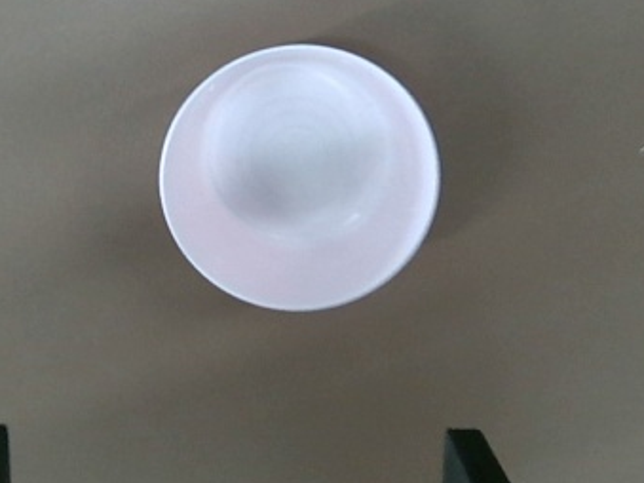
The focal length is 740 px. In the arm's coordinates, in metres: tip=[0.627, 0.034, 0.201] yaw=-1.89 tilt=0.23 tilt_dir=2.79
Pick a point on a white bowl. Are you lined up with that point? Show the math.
White bowl: at (301, 156)
Where the gripper would land: (256, 165)
Error right in the picture ≈ 0.022 m
Error up in the picture ≈ 0.004 m
Picture right, in the arm's axes = (cos(yaw), sin(yaw)) = (cos(-1.89), sin(-1.89)) = (-0.314, -0.949)
Picture up, in the arm's axes = (-sin(yaw), cos(yaw)) = (0.949, -0.314)
Move = error right * picture right + error up * picture up = 0.022 * (-0.314, -0.949) + 0.004 * (0.949, -0.314) = (-0.003, -0.022) m
Goal = tip + move = (0.627, 0.034) + (-0.003, -0.022) = (0.624, 0.012) m
Length of the move = sqrt((-0.003)^2 + (-0.022)^2) = 0.022 m
Lined up (within 0.02 m)? 0.022 >= 0.02, so no
